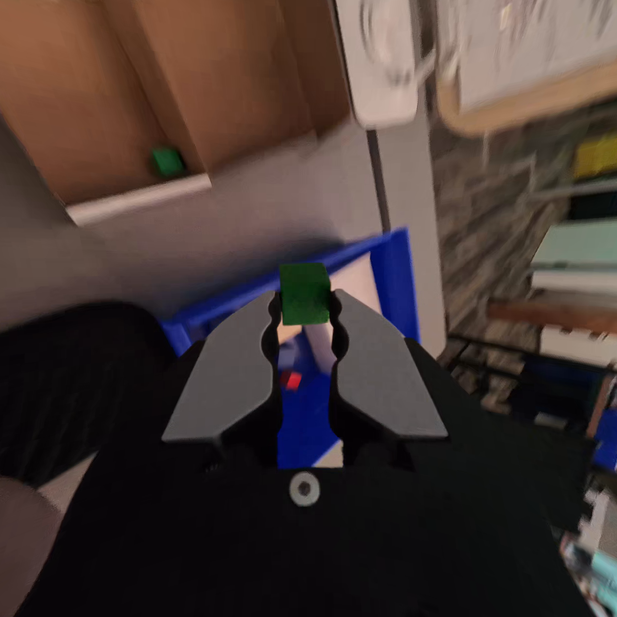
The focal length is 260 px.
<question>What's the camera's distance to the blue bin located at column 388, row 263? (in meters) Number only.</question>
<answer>0.366</answer>
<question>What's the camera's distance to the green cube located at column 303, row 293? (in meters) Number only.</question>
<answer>0.131</answer>
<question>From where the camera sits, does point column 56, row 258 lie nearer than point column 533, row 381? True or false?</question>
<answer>true</answer>
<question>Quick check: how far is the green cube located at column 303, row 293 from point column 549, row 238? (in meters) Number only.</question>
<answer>4.934</answer>
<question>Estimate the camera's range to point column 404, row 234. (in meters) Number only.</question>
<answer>0.329</answer>
